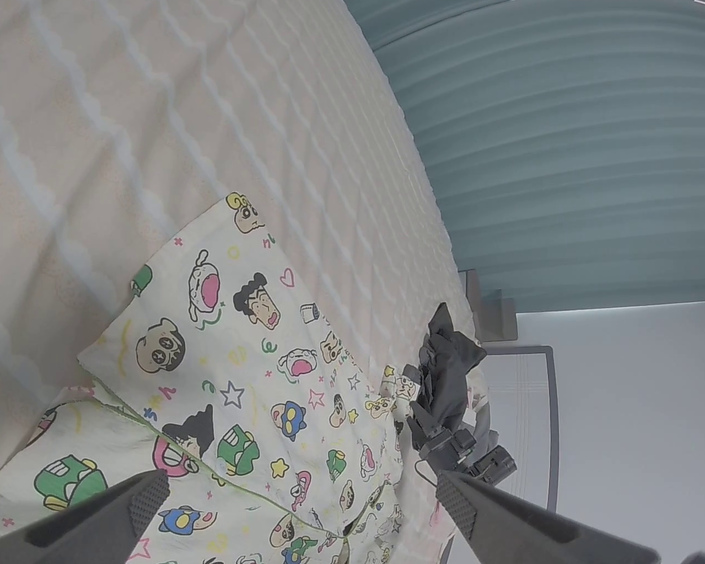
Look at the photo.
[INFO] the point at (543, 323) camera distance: 168.5 cm
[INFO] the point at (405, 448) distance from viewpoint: 57.8 cm
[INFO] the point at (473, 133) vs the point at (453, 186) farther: the point at (453, 186)
